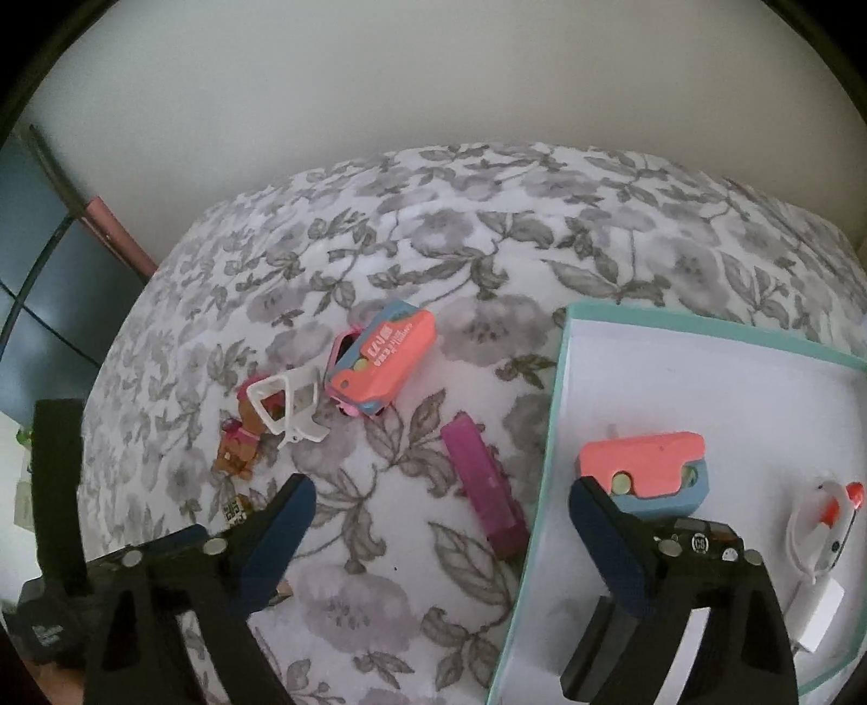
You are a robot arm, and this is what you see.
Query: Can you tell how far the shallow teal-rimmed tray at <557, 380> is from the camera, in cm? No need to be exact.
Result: 16 cm
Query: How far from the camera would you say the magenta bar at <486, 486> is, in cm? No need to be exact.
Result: 17 cm
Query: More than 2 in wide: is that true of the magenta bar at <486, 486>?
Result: Nope
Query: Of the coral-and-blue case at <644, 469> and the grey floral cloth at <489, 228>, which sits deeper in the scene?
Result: The grey floral cloth
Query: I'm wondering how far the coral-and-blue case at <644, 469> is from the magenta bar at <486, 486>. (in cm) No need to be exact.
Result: 8 cm
